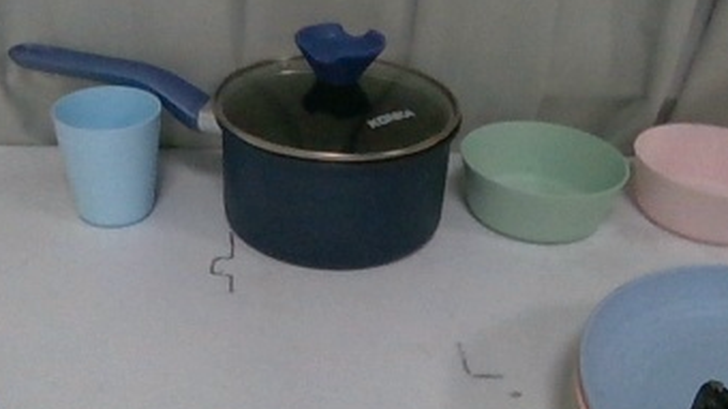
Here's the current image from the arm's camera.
the blue cup real-world length ... 10.3cm
the blue cup grip opening ... 6.5cm
the blue cup observed depth ... 63.1cm
